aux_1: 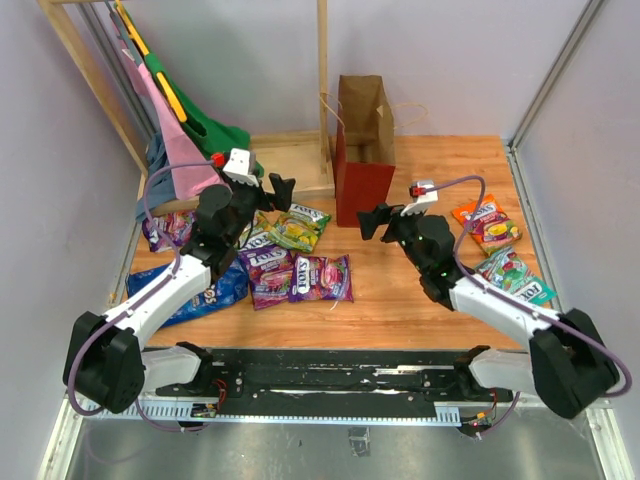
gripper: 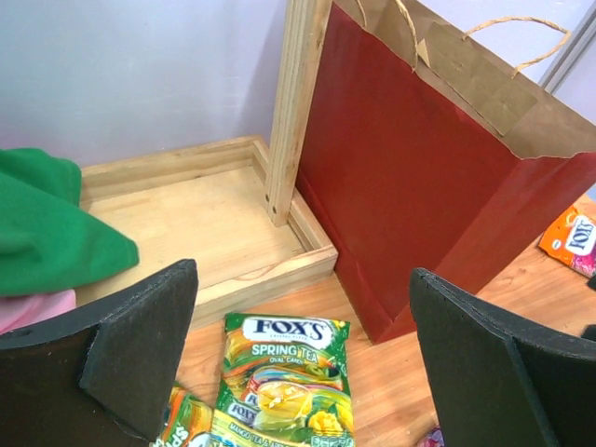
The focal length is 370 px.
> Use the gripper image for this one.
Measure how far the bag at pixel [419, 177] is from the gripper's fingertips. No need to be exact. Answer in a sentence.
The bag at pixel [419, 177] sits 18 centimetres from the gripper's fingertips.
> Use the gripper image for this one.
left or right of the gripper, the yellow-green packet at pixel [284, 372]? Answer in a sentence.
To grasp the yellow-green packet at pixel [284, 372], the jaws have to slide left.
